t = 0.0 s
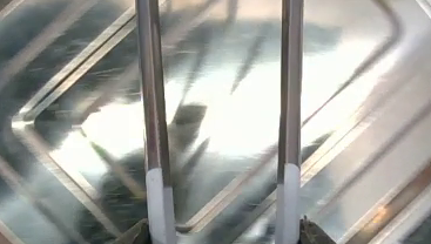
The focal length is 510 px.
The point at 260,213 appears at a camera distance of 28.9cm.
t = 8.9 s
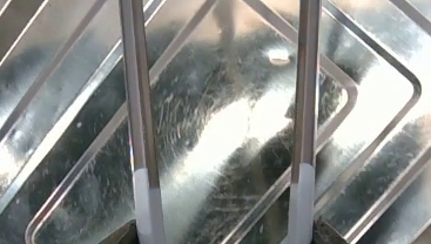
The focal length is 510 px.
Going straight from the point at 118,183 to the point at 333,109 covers 11.7cm.
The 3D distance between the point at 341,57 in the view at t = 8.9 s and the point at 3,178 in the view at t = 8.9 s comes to 18.8cm.
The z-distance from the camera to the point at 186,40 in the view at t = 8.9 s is 25.9cm.
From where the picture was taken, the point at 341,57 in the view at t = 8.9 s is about 24.6cm away.
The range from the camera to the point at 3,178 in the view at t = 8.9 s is 27.9cm.
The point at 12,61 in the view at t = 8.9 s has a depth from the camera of 27.6cm.
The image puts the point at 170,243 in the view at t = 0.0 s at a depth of 12.7cm.
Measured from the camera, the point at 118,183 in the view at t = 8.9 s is 26.8cm away.
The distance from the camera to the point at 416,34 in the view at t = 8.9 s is 23.9cm.
